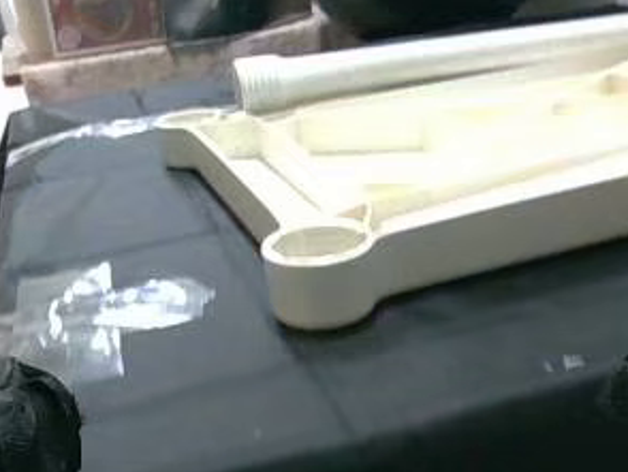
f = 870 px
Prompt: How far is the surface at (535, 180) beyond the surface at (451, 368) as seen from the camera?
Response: That's about 105 millimetres.

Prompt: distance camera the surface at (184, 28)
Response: 1421 millimetres.

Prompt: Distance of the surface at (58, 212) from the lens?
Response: That's 644 millimetres.

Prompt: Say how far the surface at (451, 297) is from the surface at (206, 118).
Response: ~386 millimetres

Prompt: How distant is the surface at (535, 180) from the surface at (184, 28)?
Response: It comes to 1045 millimetres.

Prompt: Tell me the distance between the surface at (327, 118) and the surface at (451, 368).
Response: approx 361 millimetres

